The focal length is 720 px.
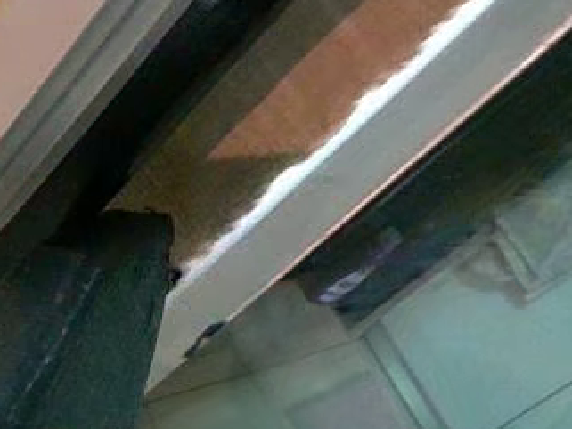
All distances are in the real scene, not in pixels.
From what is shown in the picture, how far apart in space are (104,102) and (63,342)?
0.081ft

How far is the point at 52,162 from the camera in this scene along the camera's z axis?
8.3 cm

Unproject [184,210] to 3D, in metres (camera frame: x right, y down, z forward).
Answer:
(-0.016, -0.001, 0.115)

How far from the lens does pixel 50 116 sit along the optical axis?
3.05 inches

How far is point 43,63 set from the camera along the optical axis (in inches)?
2.88

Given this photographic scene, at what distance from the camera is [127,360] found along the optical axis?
0.287 feet

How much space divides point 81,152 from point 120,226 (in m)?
0.01

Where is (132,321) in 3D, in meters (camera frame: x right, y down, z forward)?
(-0.017, 0.012, 0.086)

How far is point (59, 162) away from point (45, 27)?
2.1 centimetres

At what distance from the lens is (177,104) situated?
89 millimetres

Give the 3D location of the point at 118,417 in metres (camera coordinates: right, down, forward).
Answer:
(-0.019, 0.024, 0.088)

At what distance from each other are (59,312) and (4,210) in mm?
22

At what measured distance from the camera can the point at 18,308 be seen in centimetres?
7.0

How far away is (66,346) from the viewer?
0.07 m

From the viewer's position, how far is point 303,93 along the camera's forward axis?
0.354ft

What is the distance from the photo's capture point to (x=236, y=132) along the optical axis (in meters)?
0.11

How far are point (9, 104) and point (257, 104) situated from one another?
0.125ft

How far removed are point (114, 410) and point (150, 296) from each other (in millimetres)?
13
